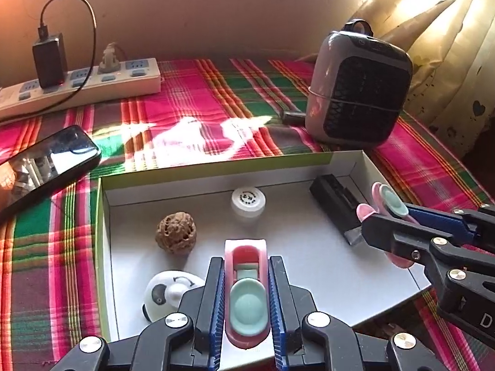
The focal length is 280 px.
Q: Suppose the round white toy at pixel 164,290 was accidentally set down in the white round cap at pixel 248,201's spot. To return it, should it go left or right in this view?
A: left
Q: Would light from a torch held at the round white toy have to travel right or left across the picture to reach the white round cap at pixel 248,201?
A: right
